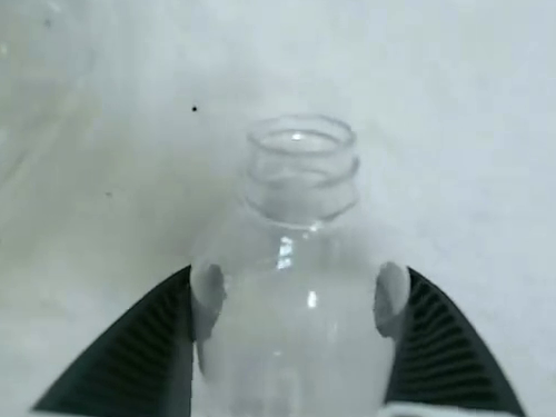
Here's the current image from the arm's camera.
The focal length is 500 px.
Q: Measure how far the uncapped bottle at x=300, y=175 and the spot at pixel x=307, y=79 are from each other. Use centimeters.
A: 2.1 centimeters
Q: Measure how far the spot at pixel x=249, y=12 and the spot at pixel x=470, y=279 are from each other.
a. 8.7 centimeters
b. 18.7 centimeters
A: a. 8.7 centimeters
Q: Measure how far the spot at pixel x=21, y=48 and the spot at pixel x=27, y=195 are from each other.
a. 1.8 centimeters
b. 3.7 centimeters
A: b. 3.7 centimeters
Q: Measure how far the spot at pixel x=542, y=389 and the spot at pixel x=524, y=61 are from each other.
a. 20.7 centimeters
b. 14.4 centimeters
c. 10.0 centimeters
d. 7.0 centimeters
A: c. 10.0 centimeters
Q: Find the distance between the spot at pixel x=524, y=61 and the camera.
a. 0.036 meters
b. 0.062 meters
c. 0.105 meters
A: c. 0.105 meters
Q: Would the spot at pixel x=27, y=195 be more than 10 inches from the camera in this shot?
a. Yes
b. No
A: b. No
